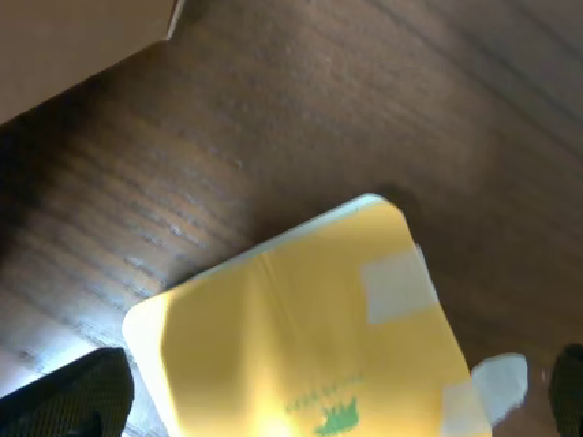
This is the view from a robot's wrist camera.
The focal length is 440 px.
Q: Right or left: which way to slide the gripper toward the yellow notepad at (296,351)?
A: Looks like left.
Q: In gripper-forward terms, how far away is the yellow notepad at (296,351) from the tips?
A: Around 2.3 cm to go.
